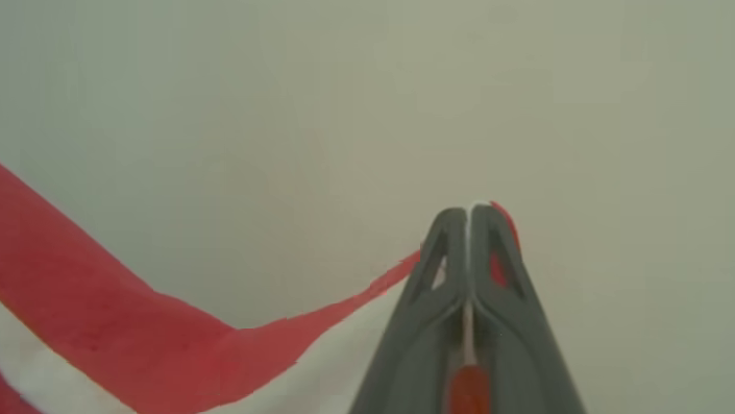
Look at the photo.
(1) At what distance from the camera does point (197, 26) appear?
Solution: The depth is 42.2 cm.
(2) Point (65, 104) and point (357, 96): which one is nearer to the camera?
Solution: It's point (357, 96).
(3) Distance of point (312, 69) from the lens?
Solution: Around 38.7 cm.
